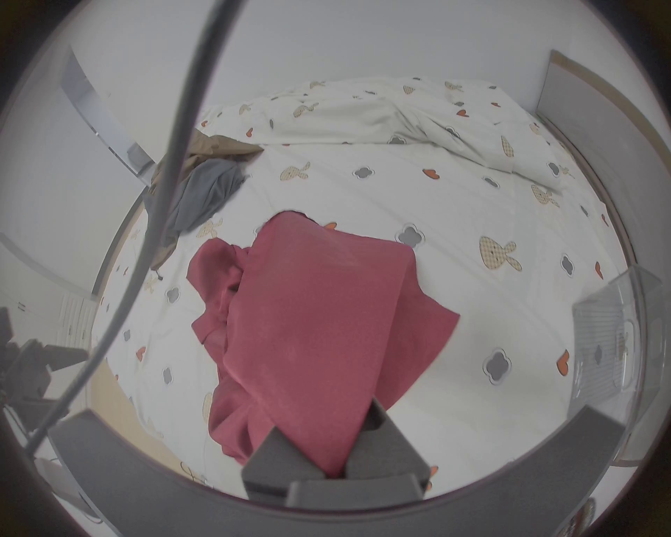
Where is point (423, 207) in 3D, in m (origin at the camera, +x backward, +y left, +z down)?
(-0.297, -0.159, -0.110)

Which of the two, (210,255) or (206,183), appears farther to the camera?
(206,183)

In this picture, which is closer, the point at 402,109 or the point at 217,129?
the point at 402,109

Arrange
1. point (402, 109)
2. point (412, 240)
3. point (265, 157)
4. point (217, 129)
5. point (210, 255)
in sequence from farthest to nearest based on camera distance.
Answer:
point (217, 129)
point (265, 157)
point (402, 109)
point (412, 240)
point (210, 255)

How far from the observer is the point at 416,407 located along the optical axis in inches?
7.12

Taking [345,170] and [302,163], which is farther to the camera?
[302,163]

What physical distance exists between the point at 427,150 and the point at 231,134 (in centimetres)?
76.3

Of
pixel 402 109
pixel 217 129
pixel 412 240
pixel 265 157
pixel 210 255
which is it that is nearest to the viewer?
pixel 210 255

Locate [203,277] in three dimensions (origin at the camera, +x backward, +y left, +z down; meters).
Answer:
(-0.225, 0.188, 0.012)

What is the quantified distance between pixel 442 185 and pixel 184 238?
24.98 inches

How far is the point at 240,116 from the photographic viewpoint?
23.77 inches

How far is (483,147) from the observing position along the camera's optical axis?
0.933 feet

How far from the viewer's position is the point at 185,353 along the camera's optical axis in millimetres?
271

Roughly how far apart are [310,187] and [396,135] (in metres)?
0.259

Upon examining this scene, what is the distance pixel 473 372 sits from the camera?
181 mm

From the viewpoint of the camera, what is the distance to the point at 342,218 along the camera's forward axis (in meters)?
0.321

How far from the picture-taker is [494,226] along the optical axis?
254mm

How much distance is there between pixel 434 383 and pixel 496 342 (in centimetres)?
10.5

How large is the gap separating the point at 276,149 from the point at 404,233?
1.592ft

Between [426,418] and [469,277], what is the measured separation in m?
0.203

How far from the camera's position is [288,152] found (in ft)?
1.534

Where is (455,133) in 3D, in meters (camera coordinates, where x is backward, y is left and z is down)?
(-0.308, -0.276, -0.310)

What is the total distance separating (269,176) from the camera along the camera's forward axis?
432 mm
